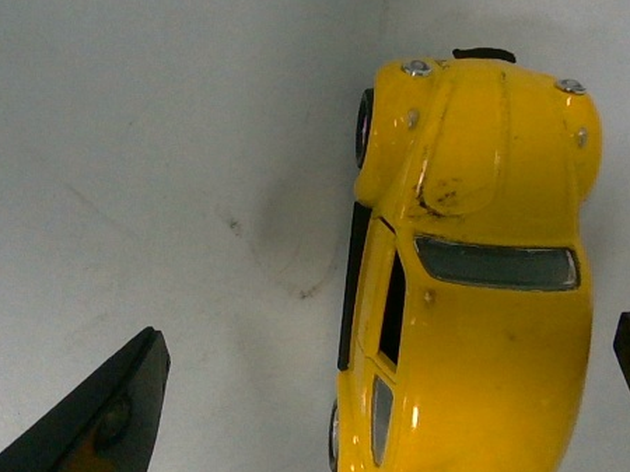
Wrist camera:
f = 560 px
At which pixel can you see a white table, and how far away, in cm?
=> x=84, y=74, 11.7cm
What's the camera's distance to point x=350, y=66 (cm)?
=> About 12.0cm.
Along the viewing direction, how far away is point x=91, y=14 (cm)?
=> About 11.5cm.
